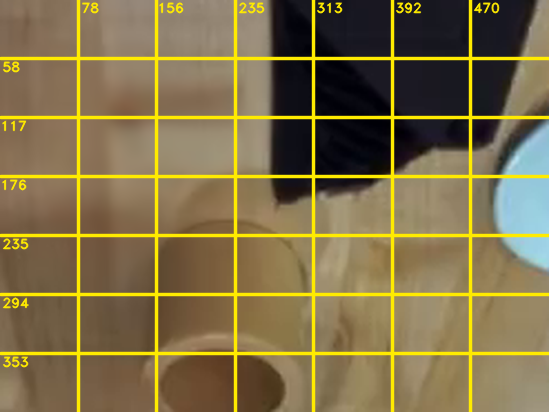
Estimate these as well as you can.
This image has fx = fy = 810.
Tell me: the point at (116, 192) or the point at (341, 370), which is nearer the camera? The point at (116, 192).
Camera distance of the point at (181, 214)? 30.1 centimeters.
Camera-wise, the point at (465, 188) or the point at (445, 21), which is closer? The point at (445, 21).
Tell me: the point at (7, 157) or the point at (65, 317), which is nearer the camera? The point at (7, 157).
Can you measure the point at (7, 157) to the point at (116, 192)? 4.0 centimeters.
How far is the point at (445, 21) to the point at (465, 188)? 15.6 centimeters.
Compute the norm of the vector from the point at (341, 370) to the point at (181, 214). 11.1 centimeters.
